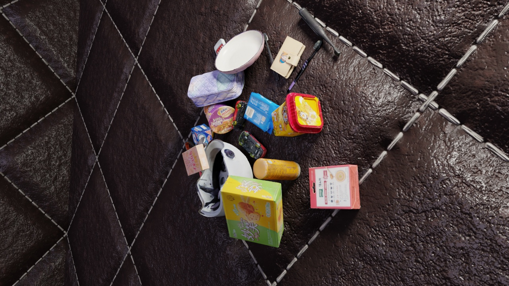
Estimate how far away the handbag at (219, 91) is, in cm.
129.0
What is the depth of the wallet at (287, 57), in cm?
114.0
